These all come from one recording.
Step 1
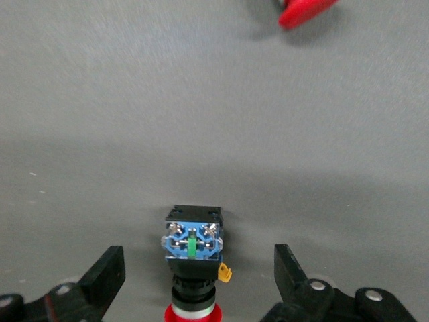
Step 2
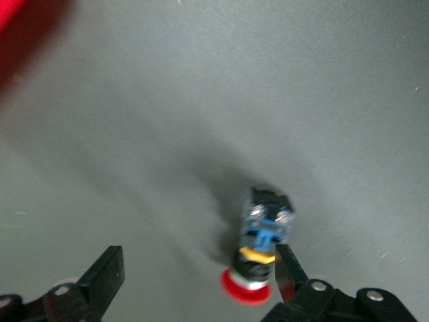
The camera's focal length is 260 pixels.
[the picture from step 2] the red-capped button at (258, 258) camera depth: 18.1 centimeters
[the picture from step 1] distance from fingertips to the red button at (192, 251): 1.2 centimeters
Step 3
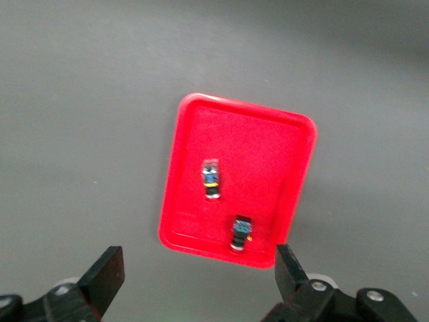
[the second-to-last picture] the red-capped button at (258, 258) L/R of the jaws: right
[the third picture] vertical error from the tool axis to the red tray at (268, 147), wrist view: 6.4 centimeters up
